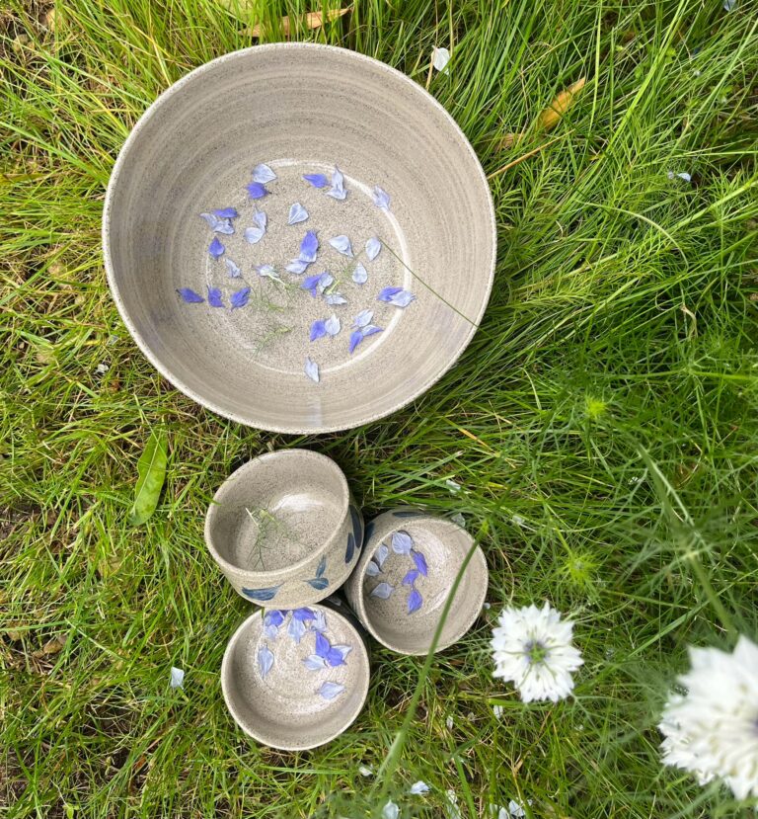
please estimate depth for the small ceramic bowl at pixel <284, 529>
Use m.
It's roughly 0.672 m from the lens.
Could you estimate how far the bowl rim at pixel <145, 345> is from the camera in m?
It's roughly 0.594 m from the lens.
From this vantage point, how far off is the grey stoneware pottery at pixel <248, 250> in m?
0.662 m from the camera.
Estimate how far from the lens the cup rim at pixel <305, 745> is. Use m.
Somewhere near 0.633 m.
How far away from the viewer does pixel <87, 41> sit in m?
Maybe 0.680 m.
